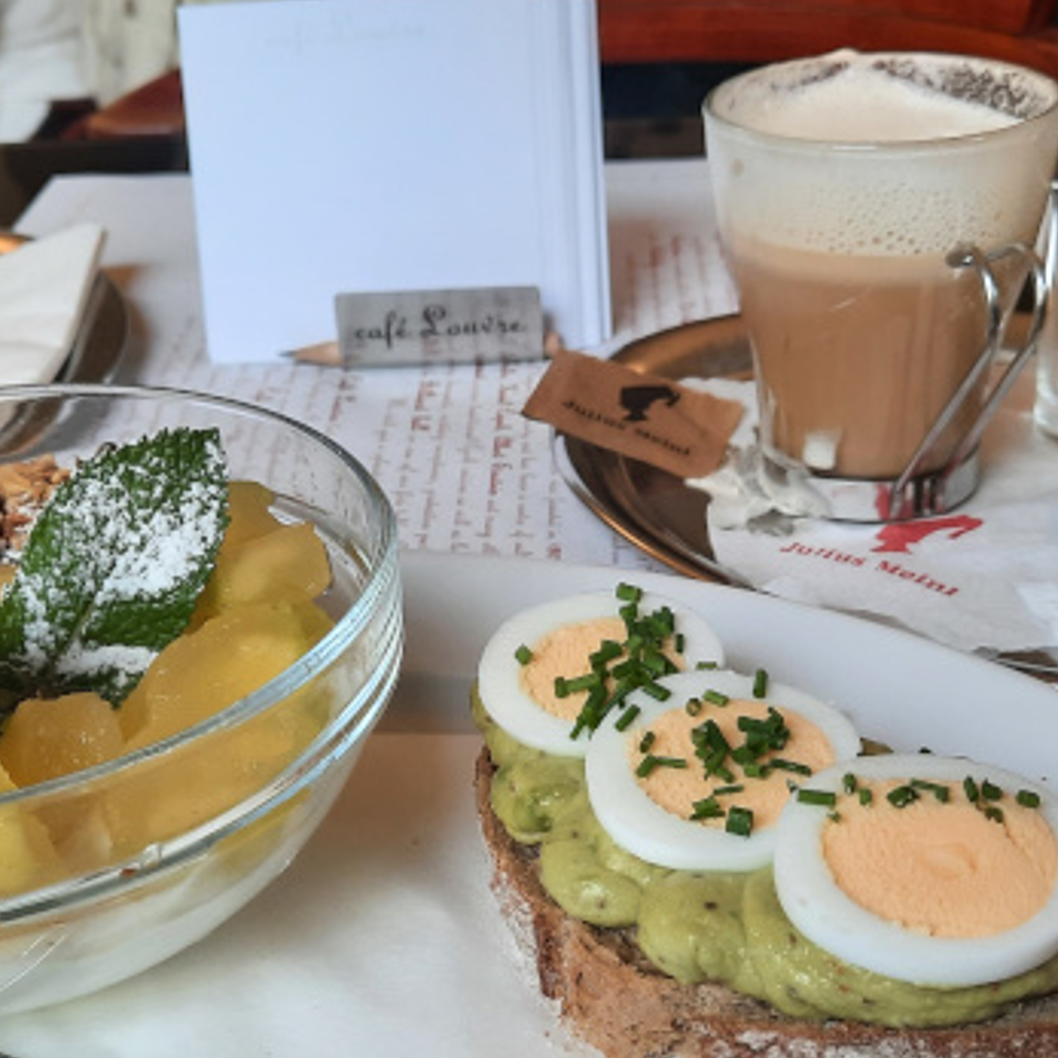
<question>How long do you think the latte glass at pixel (885, 260) is?</question>
<answer>About 101 mm.</answer>
<question>Planning a pinch grasp: is the latte glass at pixel (885, 260) narrower than the 30 mm finger gap? Write 1 for yes and 0 for no.</question>
<answer>0</answer>
<question>The latte glass at pixel (885, 260) or the white paper napkin at pixel (285, 992), farther from camera?</question>
<answer>The latte glass.</answer>
